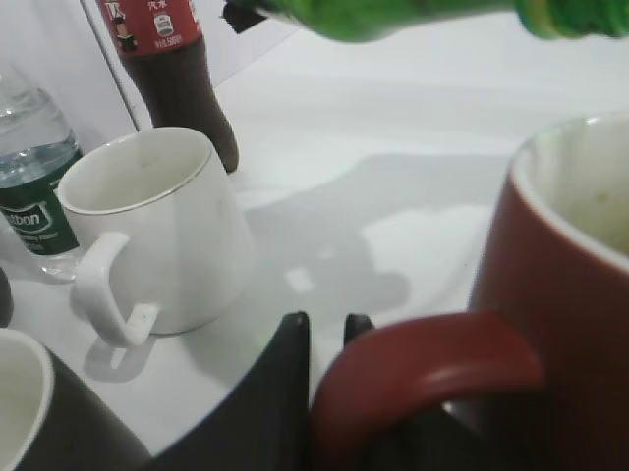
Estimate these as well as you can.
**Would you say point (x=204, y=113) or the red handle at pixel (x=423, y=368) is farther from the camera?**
Point (x=204, y=113).

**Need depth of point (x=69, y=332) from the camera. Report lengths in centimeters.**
28.6 cm.

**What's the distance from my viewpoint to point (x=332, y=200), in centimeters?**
34.6 cm.

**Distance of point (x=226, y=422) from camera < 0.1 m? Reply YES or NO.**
YES.

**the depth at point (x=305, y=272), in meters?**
0.293 m.

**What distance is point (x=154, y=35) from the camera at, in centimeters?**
31.8 cm.

